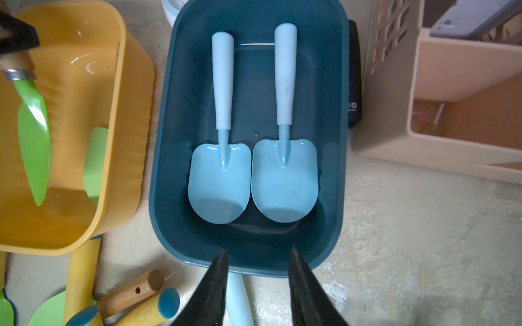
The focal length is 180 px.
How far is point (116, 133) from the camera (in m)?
0.18
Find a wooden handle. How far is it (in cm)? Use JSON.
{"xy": [144, 287], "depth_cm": 18.9}
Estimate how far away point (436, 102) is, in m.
0.19
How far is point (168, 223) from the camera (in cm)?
16.9
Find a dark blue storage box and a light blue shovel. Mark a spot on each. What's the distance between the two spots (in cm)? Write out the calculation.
Dark blue storage box: at (258, 241), depth ≈ 19.6 cm
Light blue shovel: at (285, 184), depth ≈ 19.6 cm
Offset across the image ≈ 6.4 cm
Depth offset = 19.6 − 19.6 = 0.0 cm
Total distance = √(offset across the image² + depth offset²) = √(6.4² + 0.0²) = 6.4 cm
